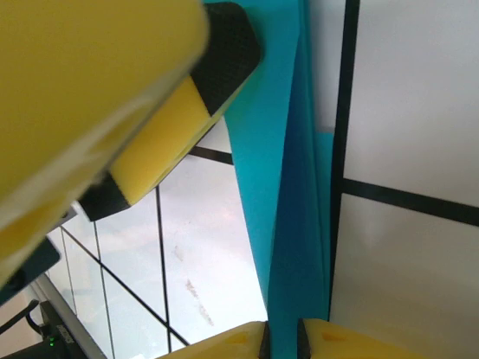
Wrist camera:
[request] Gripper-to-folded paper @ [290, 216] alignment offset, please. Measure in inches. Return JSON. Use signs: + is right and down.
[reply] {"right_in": 0, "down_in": -1}
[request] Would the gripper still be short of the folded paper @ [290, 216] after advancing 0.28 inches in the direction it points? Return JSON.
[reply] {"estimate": true}
